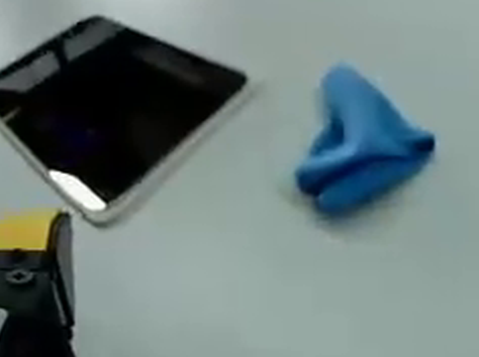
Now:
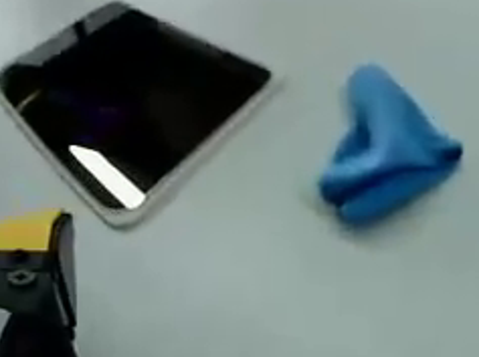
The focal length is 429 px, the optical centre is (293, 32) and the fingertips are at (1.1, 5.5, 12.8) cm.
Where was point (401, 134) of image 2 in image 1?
[375, 128]
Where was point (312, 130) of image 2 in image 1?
[288, 129]
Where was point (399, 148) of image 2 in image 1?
[372, 140]
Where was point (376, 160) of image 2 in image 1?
[351, 150]
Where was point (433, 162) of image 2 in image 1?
[406, 152]
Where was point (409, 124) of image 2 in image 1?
[382, 119]
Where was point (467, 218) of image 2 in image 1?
[444, 208]
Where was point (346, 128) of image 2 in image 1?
[321, 126]
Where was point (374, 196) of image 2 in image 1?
[350, 185]
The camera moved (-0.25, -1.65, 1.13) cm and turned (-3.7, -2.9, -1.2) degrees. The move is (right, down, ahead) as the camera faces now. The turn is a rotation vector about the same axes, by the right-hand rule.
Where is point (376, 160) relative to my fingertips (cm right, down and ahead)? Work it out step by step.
Match in image 1: (351, 150)
Lens distortion: small
With the camera's turn undone = (351, 150) rotated by (3.7, 2.9, 1.2) degrees = (370, 123)
Shift in y = 123 - 160 = -37 px
Pixels from centre = 123 - 32 = 91 px
Depth = (focal length * move down - pixels from centre * move ahead) / shift = (429 * (-1.65) - 91 * 1.13) / (-37) = (-707.85 - 102.83) / (-37) = -810.68 / (-37) = 21.9 cm
Right of the camera ≈ 4.5 cm
Down from the camera ≈ 6.9 cm
Offset = (right, down, depth) - fingertips = (4.5, 6.9, 21.9) - (1.1, 5.5, 12.8) = (3.4, 1.4, 9.1) cm
Would closing now pinch that exact spot? no
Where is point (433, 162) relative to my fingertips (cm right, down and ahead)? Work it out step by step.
Match in image 1: (406, 152)
Lens distortion: noticeable, but triangulation still works here
With the camera's turn undone = (406, 152) rotated by (3.7, 2.9, 1.2) degrees = (425, 127)
Shift in y = 127 - 162 = -35 px
Pixels from centre = 127 - 32 = 95 px
Depth = (focal length * move down - pixels from centre * move ahead) / shift = (429 * (-1.65) - 95 * 1.13) / (-35) = (-707.85 - 107.35) / (-35) = -815.2 / (-35) = 23.3 cm
Right of the camera ≈ 8.2 cm
Down from the camera ≈ 7.6 cm
Offset = (right, down, depth) - fingertips = (8.2, 7.6, 23.3) - (1.1, 5.5, 12.8) = (7.1, 2.1, 10.5) cm
Would closing now pinch that exact spot? no
